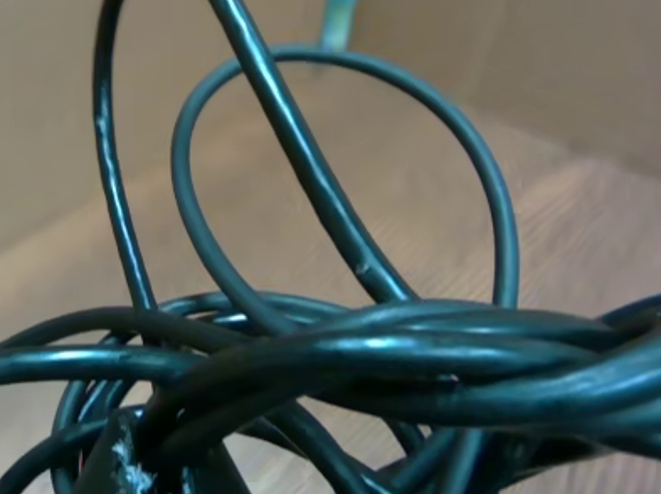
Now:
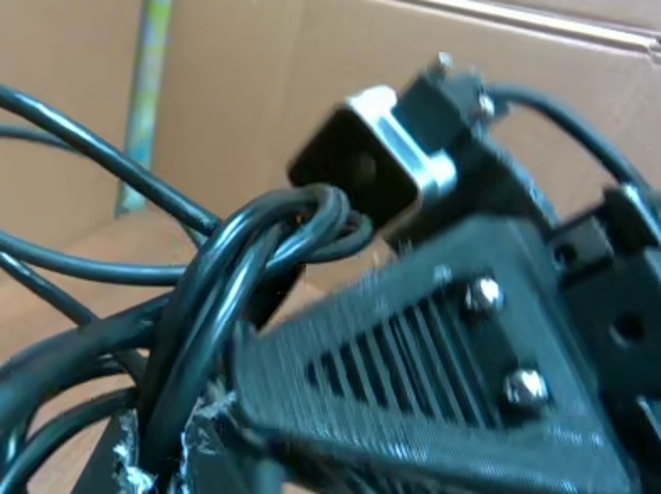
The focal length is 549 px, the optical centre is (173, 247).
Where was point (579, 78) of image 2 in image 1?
out of view
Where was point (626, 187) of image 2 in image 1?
moved
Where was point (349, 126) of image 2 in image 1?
moved
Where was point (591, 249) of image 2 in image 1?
moved
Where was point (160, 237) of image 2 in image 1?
[365, 91]
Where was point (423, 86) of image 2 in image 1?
moved
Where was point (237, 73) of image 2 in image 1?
out of view
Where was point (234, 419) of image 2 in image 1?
moved
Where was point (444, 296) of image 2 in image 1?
moved
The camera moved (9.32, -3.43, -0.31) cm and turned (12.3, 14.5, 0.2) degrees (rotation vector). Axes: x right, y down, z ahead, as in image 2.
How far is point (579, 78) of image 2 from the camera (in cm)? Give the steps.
Match in image 1: out of view, so can't triangulate
Depth by eye ≈ 58.0 cm
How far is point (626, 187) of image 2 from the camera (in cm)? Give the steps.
Match in image 1: it moved, so can't triangulate
Depth by eye ≈ 12.1 cm
